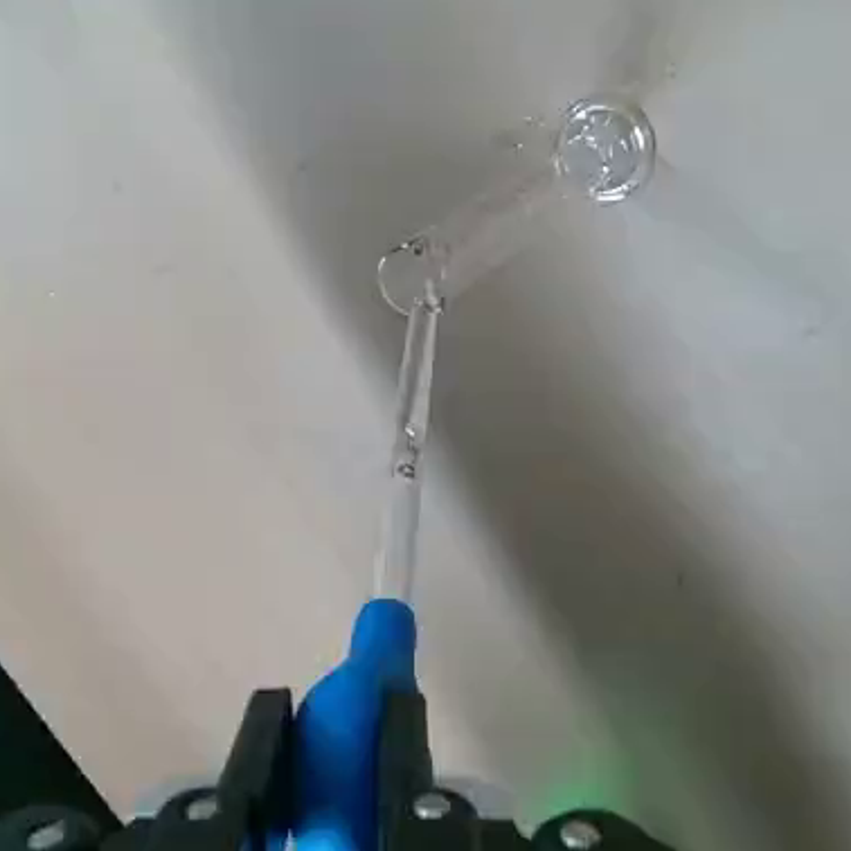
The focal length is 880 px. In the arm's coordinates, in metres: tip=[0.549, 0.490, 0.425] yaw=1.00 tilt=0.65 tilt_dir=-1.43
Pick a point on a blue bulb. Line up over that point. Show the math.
Blue bulb: at (350, 748)
Going straight down, the gripper lands at: (407, 648)
Gap right in the image ≈ 0.008 m (as if seen from straight overhead; perspective puts the point's pixel left of the landing spot)
Gap up in the image ≈ 0.008 m (as if seen from straight overhead; perspective puts the point's pixel below the landing spot)
Image right, in the arm's axes = (cos(yaw), sin(yaw)) = (cos(1.00), sin(1.00)) = (0.540, 0.841)
Image up, in the arm's axes = (-sin(yaw), cos(yaw)) = (-0.841, 0.540)
Move = gap right × image right + gap up × image up = 0.008 × (0.540, 0.841) + 0.008 × (-0.841, 0.540) = (-0.002, 0.011) m
New position = tip + move = (0.549, 0.490) + (-0.002, 0.011) = (0.547, 0.501) m
Distance to move = √((-0.002)² + 0.011²) = 0.011 m
Already lined up (within 0.02 m)? 0.011 < 0.02, so yes
